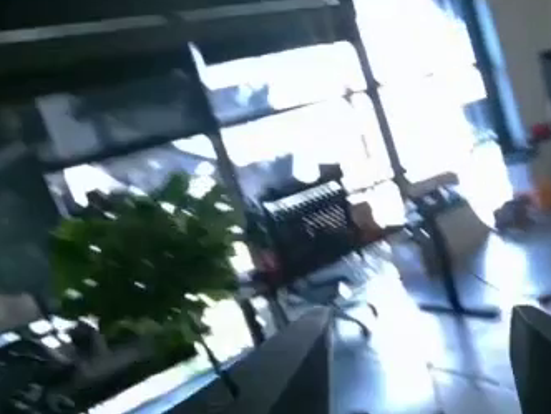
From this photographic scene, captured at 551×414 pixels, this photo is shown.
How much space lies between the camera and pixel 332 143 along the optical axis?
3948mm

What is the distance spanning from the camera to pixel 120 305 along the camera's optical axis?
2.034 feet

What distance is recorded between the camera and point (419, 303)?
3873mm

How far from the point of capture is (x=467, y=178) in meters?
4.28

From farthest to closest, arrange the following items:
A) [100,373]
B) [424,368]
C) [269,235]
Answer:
1. [424,368]
2. [269,235]
3. [100,373]

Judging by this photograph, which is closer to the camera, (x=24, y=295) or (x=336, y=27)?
(x=24, y=295)

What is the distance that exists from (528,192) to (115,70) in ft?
10.32

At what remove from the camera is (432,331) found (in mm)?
3327

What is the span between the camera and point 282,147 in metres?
3.82

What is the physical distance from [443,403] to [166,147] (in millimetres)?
2248

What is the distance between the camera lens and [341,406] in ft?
9.51

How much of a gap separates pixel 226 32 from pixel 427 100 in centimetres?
163.4

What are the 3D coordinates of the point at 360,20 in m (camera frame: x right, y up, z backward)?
(0.652, 1.394, -4.063)

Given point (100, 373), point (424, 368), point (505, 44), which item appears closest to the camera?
point (100, 373)

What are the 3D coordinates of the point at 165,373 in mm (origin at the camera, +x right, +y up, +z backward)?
(-246, -382, -1278)

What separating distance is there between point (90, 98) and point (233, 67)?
908 mm

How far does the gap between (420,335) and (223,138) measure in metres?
1.81

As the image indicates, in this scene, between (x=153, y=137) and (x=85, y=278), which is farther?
(x=153, y=137)

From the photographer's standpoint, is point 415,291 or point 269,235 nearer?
point 269,235

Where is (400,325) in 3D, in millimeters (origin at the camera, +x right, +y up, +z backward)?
(879, -827, -3655)

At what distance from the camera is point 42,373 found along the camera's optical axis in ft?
3.98

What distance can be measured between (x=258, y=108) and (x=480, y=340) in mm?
2107

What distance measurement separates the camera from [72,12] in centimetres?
336.8
